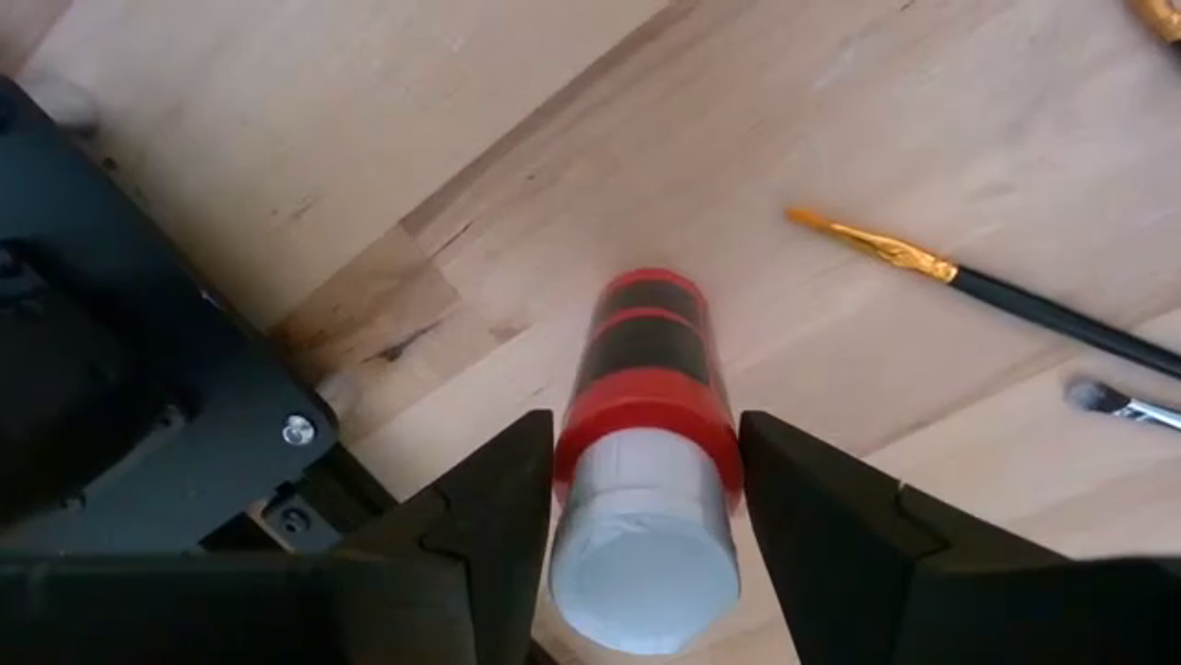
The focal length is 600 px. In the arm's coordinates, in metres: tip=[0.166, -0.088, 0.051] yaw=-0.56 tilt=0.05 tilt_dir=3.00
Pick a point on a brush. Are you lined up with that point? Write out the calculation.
Brush: pixel (978, 278)
Spot straight below the gripper: (650, 442)
Gap right in the picture ~ 0.087 m
Gap up in the picture ~ 0.016 m
Picture right, in the arm's axes = (cos(yaw), sin(yaw)) = (cos(-0.56), sin(-0.56)) = (0.847, -0.531)
Picture up, in the arm's axes = (-sin(yaw), cos(yaw)) = (0.531, 0.847)
Move = gap right * picture right + gap up * picture up = 0.087 * (0.847, -0.531) + 0.016 * (0.531, 0.847) = (0.082, -0.033) m
Target = tip + move = (0.166, -0.088) + (0.082, -0.033) = (0.248, -0.121) m
Distance to move = sqrt(0.082**2 + (-0.033)**2) = 0.088 m
Lined up (within 0.02 m)? 0.088 >= 0.02, so no
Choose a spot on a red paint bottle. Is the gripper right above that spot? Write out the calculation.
Red paint bottle: pixel (644, 416)
Spot straight below the gripper: (650, 442)
Gap right in the picture ~ -0.002 m
Gap up in the picture ~ 0.012 m
Picture right, in the arm's axes = (cos(yaw), sin(yaw)) = (cos(-0.56), sin(-0.56)) = (0.847, -0.531)
Picture up, in the arm's axes = (-sin(yaw), cos(yaw)) = (0.531, 0.847)
Move = gap right * picture right + gap up * picture up = -0.002 * (0.847, -0.531) + 0.012 * (0.531, 0.847) = (0.005, 0.011) m
Target = tip + move = (0.166, -0.088) + (0.005, 0.011) = (0.171, -0.077) m
Distance to move = sqrt(0.005**2 + 0.011**2) = 0.012 m
Lined up (within 0.02 m)? 0.012 < 0.02, so yes
